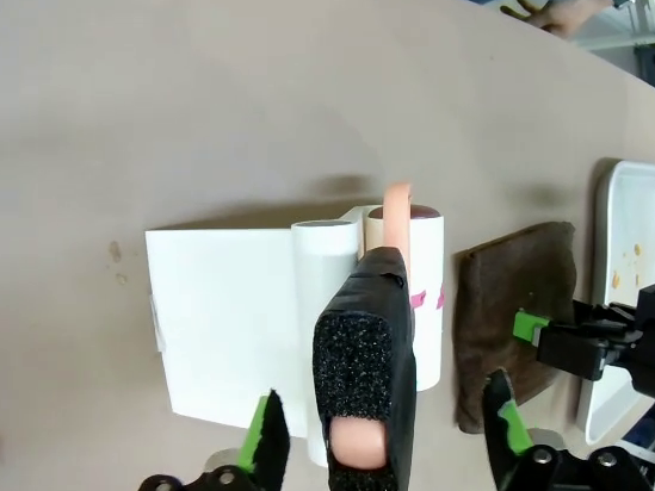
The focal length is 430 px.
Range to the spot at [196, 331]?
Roughly 205 mm
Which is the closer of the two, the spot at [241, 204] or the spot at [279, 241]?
The spot at [279, 241]
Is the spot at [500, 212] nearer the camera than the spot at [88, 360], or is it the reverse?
The spot at [88, 360]
